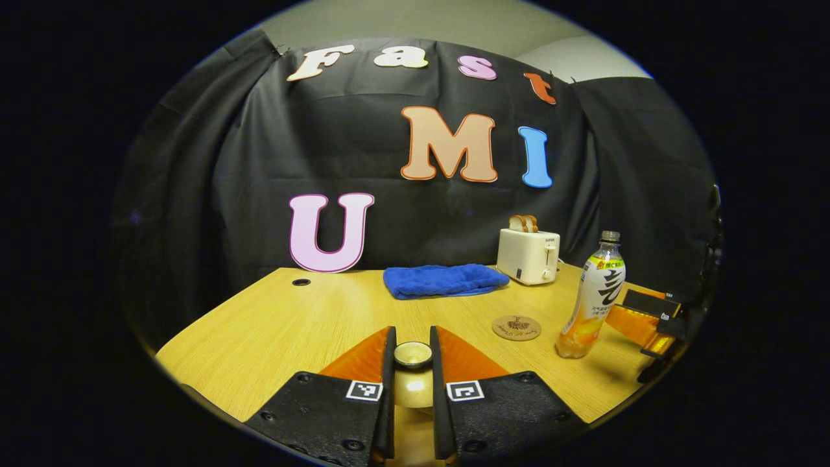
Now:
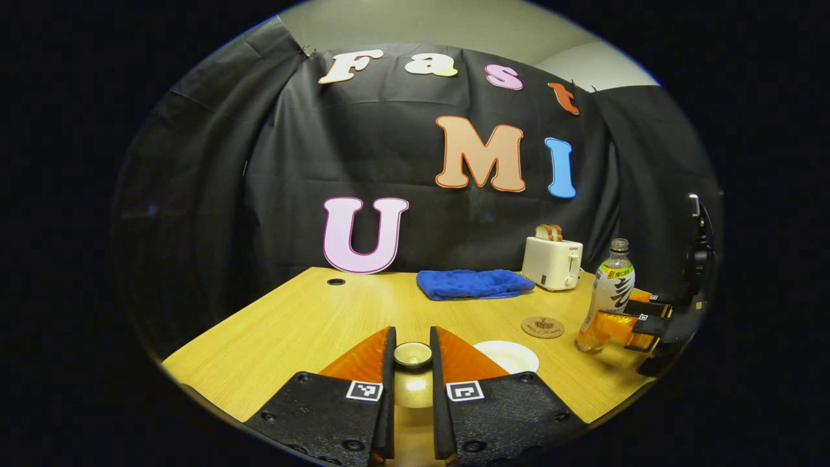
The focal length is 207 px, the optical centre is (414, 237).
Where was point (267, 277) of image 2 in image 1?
[236, 279]
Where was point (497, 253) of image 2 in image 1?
[468, 246]
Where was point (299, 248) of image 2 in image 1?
[266, 249]
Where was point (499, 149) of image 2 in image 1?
[469, 139]
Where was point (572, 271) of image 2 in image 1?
[550, 264]
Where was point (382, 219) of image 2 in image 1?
[347, 215]
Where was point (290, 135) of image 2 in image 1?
[256, 134]
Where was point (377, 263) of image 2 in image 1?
[343, 261]
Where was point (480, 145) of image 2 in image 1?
[448, 135]
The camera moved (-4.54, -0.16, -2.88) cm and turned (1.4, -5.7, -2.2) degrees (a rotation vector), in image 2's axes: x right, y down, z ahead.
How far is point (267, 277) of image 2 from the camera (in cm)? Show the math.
In image 1: (236, 279)
Lens distortion: too large to triangulate
Estimated depth ≈ 67.2 cm
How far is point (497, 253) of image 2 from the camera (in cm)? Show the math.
In image 1: (468, 246)
Lens distortion: small
Corrected for the turn = (468, 246) rotated by (-1.4, 5.7, 2.2) degrees = (490, 254)
Disparity in x = 490 - 497 = -7 px, too small to triangulate
Estimated depth ≈ 78.9 cm
